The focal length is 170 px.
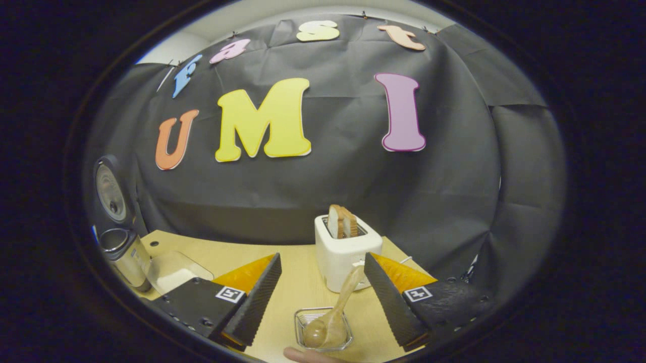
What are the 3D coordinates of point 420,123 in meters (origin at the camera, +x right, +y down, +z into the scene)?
(0.311, -0.260, 0.402)

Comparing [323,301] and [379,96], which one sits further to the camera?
[379,96]

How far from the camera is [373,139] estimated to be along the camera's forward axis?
43.7 cm

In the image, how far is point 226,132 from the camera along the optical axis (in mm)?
469

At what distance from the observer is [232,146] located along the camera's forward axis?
0.478 metres

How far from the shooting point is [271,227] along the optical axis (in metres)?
0.555

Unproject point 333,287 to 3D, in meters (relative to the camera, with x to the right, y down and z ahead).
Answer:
(0.030, 0.232, 0.322)

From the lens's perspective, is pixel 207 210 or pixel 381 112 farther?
pixel 207 210

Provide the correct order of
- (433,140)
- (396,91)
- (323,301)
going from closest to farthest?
(323,301)
(396,91)
(433,140)

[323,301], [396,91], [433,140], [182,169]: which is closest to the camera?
[323,301]

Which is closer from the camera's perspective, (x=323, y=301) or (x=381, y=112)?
(x=323, y=301)

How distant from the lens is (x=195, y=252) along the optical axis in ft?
1.539

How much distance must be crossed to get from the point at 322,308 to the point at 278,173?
433mm

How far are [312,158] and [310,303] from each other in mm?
434

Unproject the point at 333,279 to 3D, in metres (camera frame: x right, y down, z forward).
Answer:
(0.029, 0.193, 0.305)

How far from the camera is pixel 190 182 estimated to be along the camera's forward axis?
50.9 cm

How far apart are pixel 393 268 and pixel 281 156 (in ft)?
1.480

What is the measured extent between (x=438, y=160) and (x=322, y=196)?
416 mm

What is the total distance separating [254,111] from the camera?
0.447 meters

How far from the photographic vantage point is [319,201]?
51.1 cm

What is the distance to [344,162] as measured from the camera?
0.465m

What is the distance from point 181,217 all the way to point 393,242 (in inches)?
36.49

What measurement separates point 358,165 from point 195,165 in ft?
1.947
